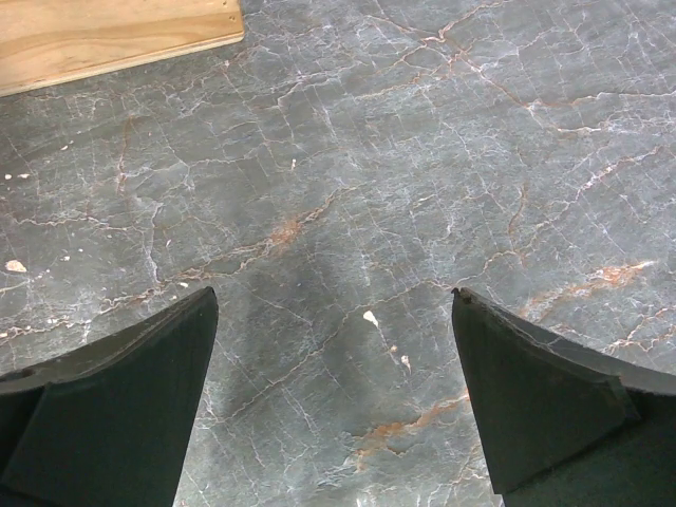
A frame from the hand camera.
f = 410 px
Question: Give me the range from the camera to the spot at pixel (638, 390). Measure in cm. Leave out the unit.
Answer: 6.3

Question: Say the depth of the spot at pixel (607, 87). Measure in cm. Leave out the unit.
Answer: 23.9

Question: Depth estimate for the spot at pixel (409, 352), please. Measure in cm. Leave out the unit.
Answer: 18.4

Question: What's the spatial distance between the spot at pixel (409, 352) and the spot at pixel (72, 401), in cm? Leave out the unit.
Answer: 14.0

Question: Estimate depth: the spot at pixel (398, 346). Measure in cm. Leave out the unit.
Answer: 18.5

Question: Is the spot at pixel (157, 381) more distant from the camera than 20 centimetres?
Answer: no

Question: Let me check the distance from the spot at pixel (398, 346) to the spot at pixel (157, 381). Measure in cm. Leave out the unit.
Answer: 11.1

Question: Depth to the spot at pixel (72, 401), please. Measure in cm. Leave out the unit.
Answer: 6.9

